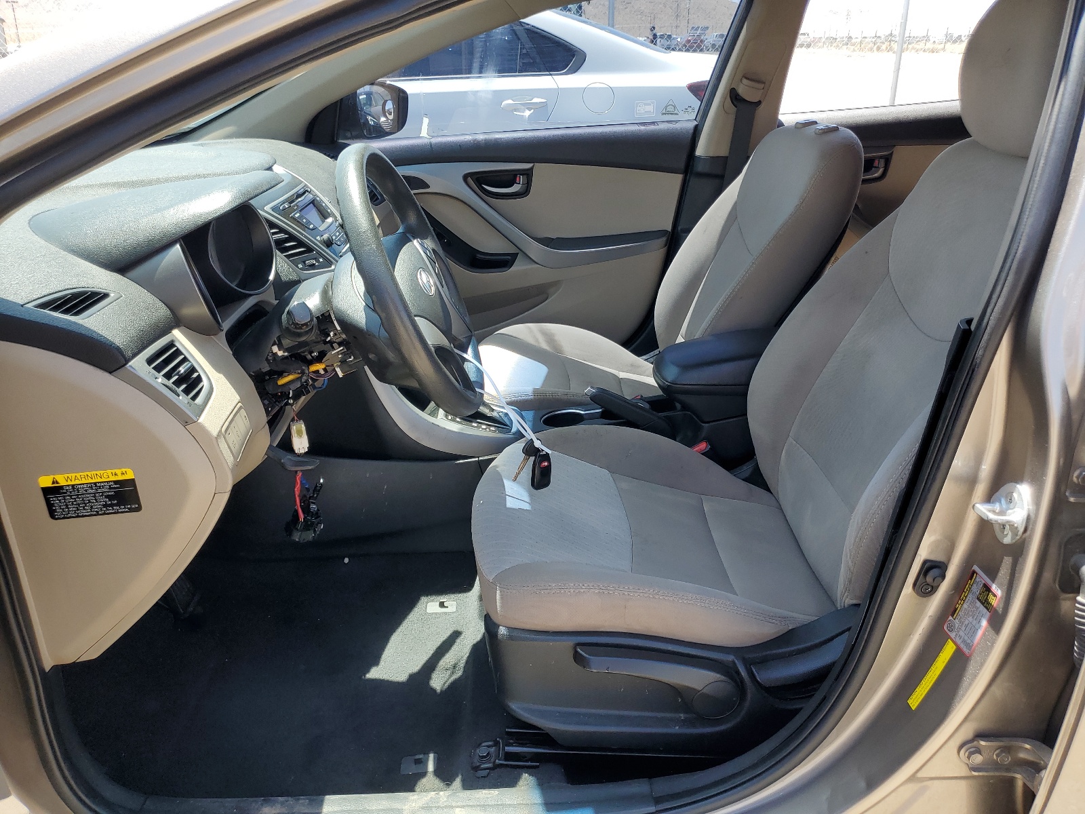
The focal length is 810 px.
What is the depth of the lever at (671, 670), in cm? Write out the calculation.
Edges: (577, 646), (733, 710)
Physical span ≈ 20.3 cm
Apparent span = √((733 - 577)² + (710 - 646)²) = 169 px
Distance = focal length × physical span / apparent span = 810 × 20.3 / 169 = 97.3 cm
